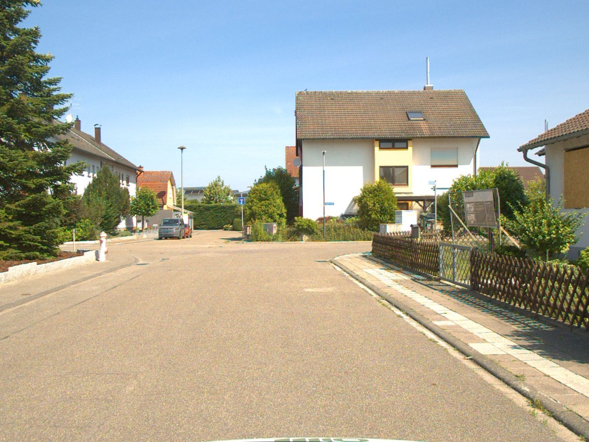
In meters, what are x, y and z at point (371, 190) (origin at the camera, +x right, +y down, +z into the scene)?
(4.67, -1.78, 35.91)

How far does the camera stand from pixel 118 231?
48472 mm

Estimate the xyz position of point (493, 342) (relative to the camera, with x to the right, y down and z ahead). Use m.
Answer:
(2.38, 1.38, 7.13)

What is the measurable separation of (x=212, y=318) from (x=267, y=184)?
1378 inches

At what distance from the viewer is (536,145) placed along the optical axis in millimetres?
17507

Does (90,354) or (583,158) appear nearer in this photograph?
(90,354)

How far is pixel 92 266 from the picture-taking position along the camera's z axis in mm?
18313

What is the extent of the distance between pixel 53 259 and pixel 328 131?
27433 millimetres

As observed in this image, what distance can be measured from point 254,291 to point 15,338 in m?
5.23

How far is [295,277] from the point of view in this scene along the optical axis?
14527mm

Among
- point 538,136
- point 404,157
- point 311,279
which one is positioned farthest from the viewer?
point 404,157

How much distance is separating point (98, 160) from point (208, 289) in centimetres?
4157

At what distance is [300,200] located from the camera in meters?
43.3

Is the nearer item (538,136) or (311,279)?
(311,279)

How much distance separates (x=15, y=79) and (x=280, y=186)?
3239cm

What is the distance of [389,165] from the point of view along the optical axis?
42.2 meters

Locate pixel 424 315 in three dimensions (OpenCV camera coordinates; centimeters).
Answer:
(198, 138, 909)

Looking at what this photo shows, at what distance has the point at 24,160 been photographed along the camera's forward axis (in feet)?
57.7

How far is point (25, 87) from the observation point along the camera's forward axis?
1904 cm

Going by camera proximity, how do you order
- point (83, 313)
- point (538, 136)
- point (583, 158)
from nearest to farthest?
point (83, 313)
point (583, 158)
point (538, 136)

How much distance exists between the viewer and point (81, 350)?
21.7 feet

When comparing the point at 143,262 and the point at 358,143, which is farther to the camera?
the point at 358,143

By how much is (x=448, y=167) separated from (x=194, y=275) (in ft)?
103
